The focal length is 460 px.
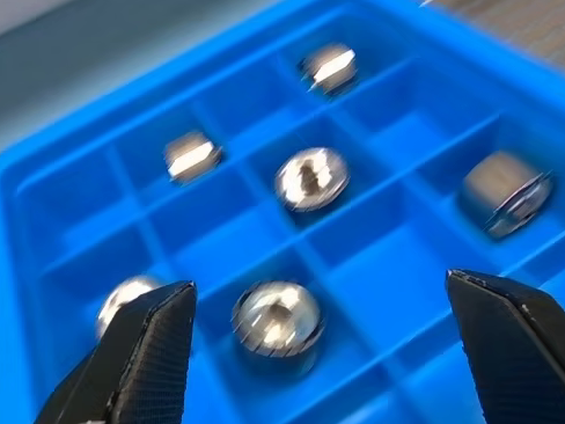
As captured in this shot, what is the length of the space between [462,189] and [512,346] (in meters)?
0.13

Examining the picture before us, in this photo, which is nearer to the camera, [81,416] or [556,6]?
[81,416]

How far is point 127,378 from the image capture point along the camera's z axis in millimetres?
65

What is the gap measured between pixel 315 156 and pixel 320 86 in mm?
49

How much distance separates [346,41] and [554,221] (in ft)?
0.47

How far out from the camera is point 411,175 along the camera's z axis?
19.0 centimetres

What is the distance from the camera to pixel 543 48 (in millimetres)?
259

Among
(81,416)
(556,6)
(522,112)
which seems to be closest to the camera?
(81,416)

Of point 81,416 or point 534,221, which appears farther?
point 534,221

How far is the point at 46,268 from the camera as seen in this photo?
20.2cm

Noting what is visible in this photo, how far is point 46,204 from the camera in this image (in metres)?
0.23

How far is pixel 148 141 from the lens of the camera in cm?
23.8

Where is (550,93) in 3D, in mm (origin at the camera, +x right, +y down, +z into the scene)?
(99, -44, 170)

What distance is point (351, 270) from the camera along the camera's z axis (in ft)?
0.66

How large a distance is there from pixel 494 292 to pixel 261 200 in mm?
143

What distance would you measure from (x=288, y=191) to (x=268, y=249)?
29 mm

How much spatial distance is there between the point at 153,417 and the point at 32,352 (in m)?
0.11

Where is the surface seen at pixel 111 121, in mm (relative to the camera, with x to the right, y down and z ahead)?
(-86, -45, 229)

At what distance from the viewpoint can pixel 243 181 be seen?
225 millimetres

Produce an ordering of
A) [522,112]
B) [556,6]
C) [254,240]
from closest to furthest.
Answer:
1. [522,112]
2. [254,240]
3. [556,6]

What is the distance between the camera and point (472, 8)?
0.29 metres

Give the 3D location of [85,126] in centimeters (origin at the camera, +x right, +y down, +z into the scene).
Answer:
(-9.7, -4.2, 22.4)
